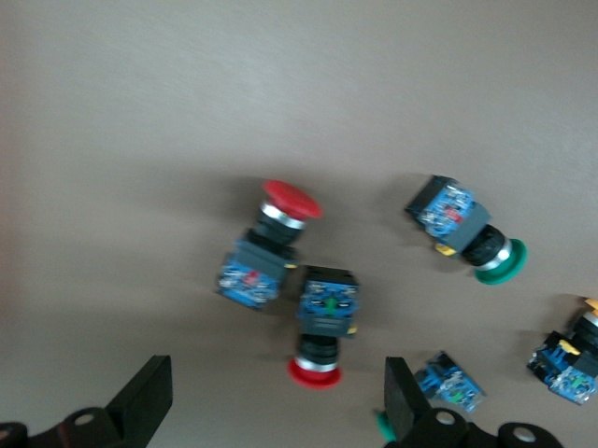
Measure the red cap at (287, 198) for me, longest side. I'd put the red cap at (287, 198) at 3.9cm.
